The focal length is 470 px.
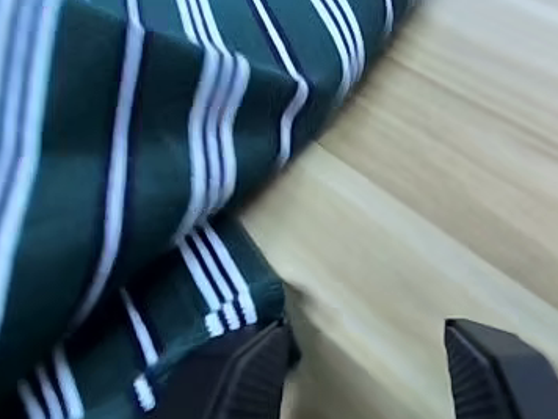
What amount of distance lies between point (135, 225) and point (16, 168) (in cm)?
2.4

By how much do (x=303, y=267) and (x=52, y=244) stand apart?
0.185 feet

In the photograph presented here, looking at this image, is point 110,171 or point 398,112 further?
point 398,112

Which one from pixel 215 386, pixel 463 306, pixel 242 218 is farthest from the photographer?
pixel 242 218

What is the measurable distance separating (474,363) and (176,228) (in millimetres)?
80

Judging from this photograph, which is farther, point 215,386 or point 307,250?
point 307,250

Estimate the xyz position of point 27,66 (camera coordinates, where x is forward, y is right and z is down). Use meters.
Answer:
(0.113, -0.049, -0.028)

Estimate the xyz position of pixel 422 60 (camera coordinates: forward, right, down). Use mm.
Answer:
(167, 49, -51)

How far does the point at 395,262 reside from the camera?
12.3cm

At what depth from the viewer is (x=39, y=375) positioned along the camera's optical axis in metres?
0.11

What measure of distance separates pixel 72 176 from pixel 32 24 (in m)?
0.03

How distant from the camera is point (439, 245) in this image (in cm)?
12.3

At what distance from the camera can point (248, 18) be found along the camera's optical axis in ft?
0.56

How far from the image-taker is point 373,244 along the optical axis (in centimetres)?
12.8

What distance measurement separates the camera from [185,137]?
13.3 centimetres

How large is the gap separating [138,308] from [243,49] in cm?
8.7

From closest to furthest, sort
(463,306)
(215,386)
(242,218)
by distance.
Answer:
1. (215,386)
2. (463,306)
3. (242,218)

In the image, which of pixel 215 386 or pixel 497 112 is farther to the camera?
pixel 497 112

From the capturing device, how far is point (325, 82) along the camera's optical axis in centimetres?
15.5

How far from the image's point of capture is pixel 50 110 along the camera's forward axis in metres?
0.12

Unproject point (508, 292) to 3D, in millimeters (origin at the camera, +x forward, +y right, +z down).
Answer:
(110, 57, 20)

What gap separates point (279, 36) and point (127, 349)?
105 millimetres

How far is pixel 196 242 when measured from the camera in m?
0.13
